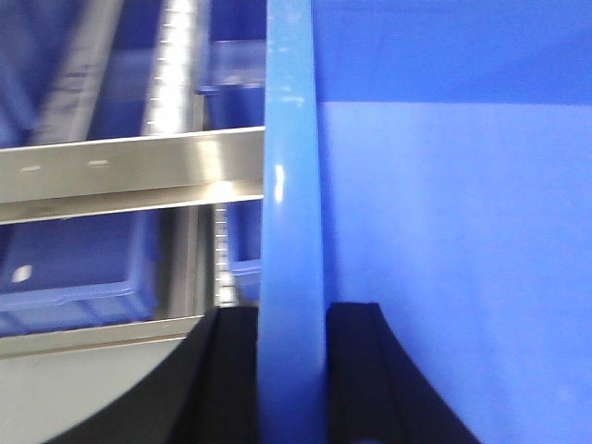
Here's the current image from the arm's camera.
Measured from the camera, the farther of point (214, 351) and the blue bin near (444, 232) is the blue bin near (444, 232).
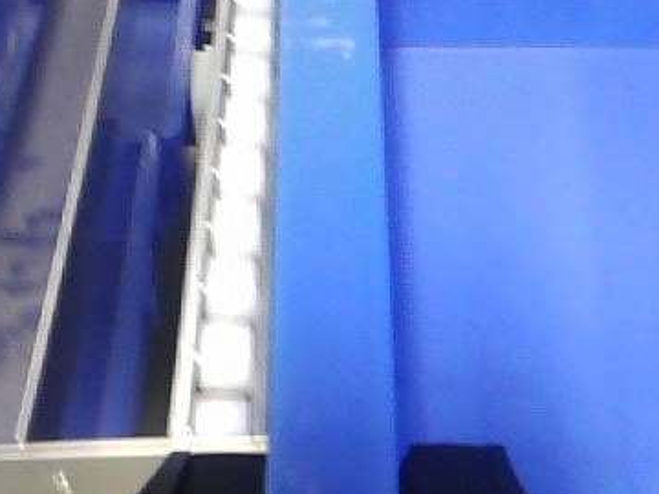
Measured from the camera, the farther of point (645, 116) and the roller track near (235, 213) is the roller track near (235, 213).
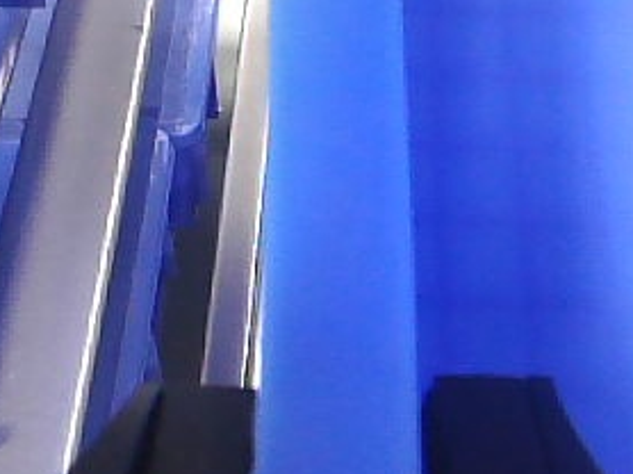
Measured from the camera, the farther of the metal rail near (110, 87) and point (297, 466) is the metal rail near (110, 87).
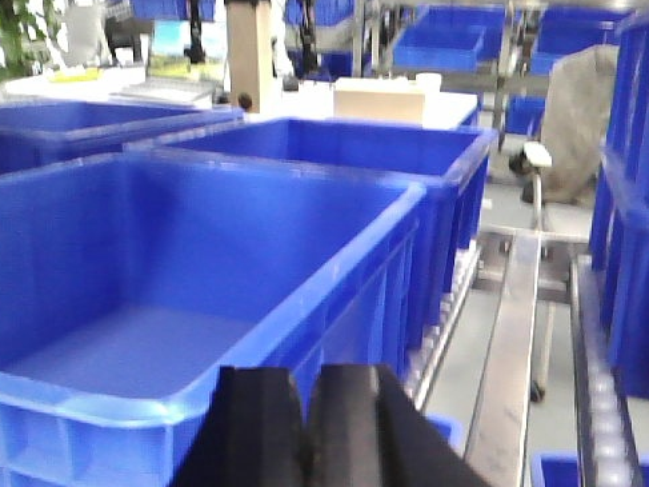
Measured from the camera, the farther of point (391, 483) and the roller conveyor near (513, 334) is the roller conveyor near (513, 334).
